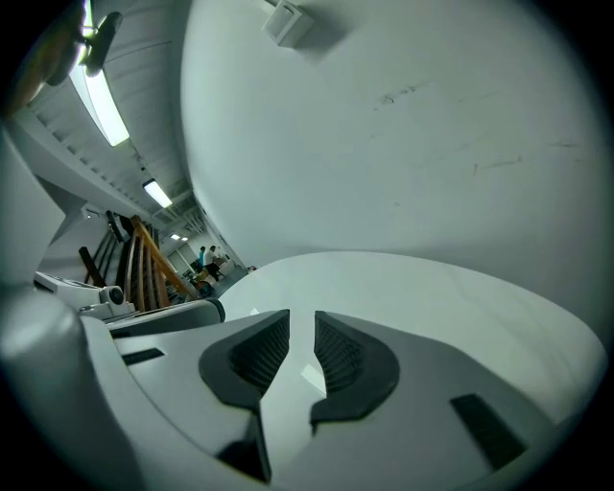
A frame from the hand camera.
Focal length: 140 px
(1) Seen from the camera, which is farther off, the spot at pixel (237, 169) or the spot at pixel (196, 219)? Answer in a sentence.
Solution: Between the spot at pixel (237, 169) and the spot at pixel (196, 219), the one lying at greater depth is the spot at pixel (196, 219).
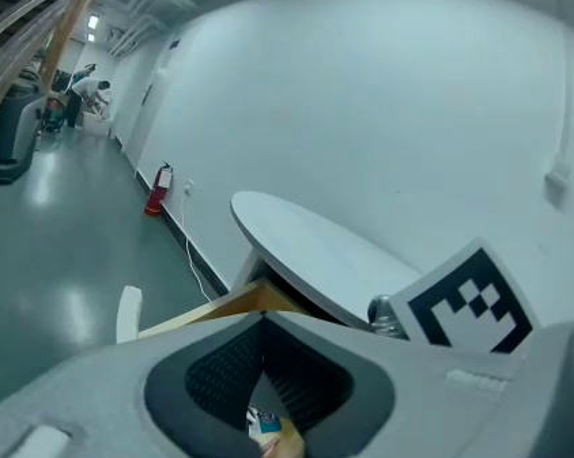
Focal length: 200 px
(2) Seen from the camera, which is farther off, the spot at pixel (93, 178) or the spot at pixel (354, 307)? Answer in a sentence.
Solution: Between the spot at pixel (93, 178) and the spot at pixel (354, 307), the one lying at greater depth is the spot at pixel (93, 178).
